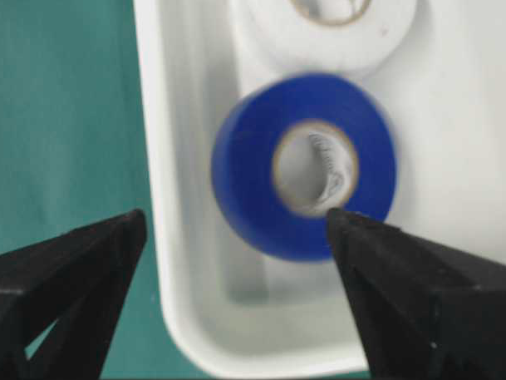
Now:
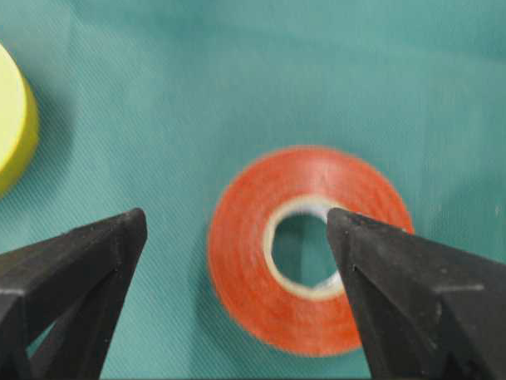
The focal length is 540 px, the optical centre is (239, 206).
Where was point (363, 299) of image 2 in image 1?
on the gripper
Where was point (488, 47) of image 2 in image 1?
out of view
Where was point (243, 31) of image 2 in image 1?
out of view
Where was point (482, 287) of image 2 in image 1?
on the gripper
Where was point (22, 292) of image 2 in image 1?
on the gripper
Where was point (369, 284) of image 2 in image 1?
on the gripper
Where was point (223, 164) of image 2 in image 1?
out of view
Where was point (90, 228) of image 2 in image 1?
on the gripper
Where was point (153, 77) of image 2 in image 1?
out of view
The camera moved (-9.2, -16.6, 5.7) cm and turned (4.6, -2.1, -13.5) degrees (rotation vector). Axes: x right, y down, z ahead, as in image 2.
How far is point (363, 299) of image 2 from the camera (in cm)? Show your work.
Same point in image 1: it moves with the camera, so can't triangulate
Depth by eye ≈ 12.8 cm
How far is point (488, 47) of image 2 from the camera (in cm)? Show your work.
Same point in image 1: out of view, so can't triangulate
Depth by eye ≈ 23.6 cm
